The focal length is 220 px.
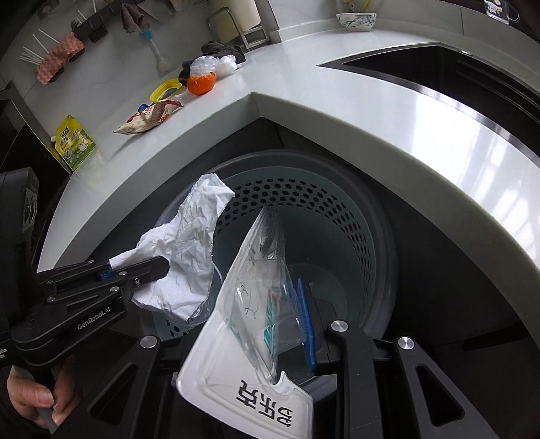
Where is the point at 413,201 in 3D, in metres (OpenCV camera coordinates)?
(0.091, -0.013, 0.119)

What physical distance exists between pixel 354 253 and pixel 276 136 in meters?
0.182

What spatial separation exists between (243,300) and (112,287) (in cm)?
9.4

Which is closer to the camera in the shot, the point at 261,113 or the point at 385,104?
the point at 385,104

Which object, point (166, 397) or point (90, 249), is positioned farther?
point (90, 249)

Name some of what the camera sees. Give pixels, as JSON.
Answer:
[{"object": "dark sink", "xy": [453, 69]}]

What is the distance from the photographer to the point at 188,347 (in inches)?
2.50

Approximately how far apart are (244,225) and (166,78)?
2.078ft

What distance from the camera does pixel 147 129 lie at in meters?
0.285

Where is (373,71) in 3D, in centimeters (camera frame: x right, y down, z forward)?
(11.2, -16.7, 18.2)

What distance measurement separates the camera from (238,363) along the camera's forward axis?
0.066 metres

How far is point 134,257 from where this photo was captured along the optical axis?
0.503ft

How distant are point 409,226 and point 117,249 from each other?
1.092 feet

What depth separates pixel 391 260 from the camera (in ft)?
0.445

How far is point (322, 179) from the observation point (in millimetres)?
221

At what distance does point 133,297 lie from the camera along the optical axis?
14.1 cm

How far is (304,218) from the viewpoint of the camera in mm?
305

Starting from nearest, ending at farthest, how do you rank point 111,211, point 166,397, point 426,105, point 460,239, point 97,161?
point 166,397
point 460,239
point 426,105
point 111,211
point 97,161
